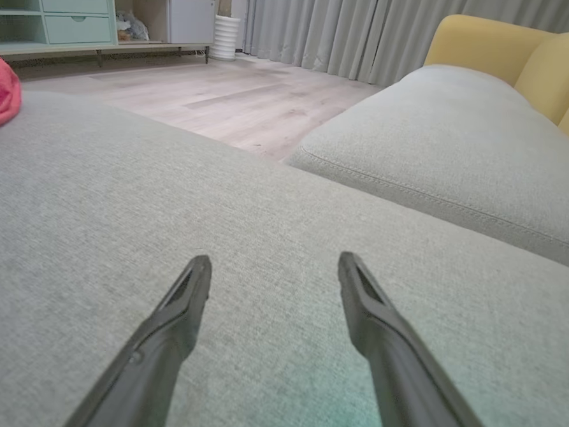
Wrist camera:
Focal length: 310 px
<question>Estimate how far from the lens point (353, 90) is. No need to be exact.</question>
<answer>3.0 m</answer>
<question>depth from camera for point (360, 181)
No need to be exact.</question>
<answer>0.4 m</answer>
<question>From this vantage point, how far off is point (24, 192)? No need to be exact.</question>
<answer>0.2 m</answer>
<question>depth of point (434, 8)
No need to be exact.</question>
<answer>3.0 m</answer>
